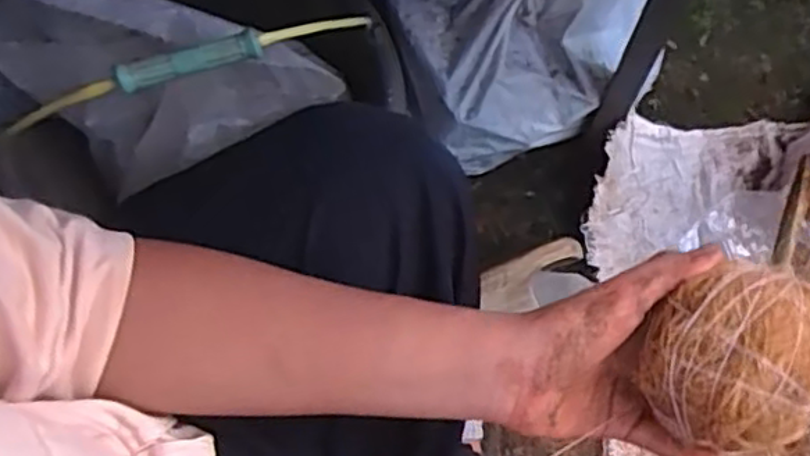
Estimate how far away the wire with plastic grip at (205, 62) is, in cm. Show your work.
Endpoints: (5, 129), (369, 18)
True size ≈ 20.1 cm
Size in pixels = √((369 − 5)² + (129 − 18)²) = 381 px
Focal length ≈ 810 px
Depth = focal length × true size / size in pixels = 810 × 20.1 / 381 = 42.7 cm
